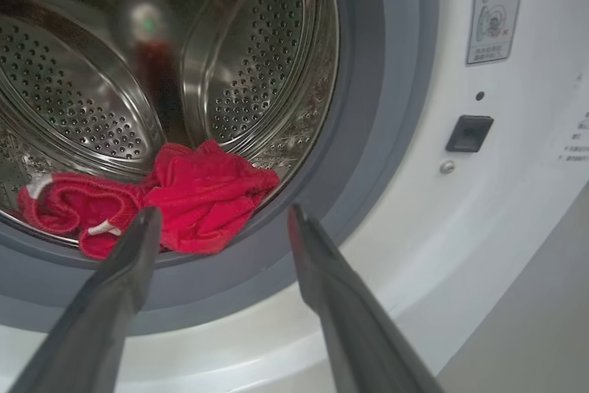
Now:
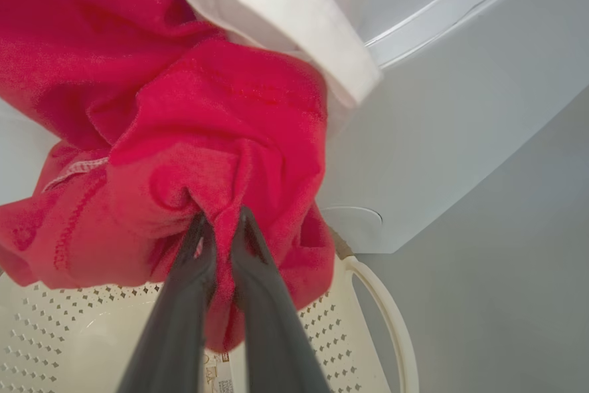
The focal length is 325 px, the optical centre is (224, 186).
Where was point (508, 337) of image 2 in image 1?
out of view
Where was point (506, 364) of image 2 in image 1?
out of view
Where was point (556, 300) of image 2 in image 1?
out of view
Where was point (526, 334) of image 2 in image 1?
out of view
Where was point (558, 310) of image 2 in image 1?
out of view
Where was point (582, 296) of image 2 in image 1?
out of view
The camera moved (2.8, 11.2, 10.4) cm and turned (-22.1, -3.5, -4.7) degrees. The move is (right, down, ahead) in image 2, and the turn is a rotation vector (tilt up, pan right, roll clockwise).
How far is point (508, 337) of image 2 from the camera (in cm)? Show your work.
In image 1: out of view, so can't triangulate
Depth ≈ 38.8 cm
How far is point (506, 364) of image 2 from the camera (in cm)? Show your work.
In image 1: out of view, so can't triangulate
Depth ≈ 37.0 cm
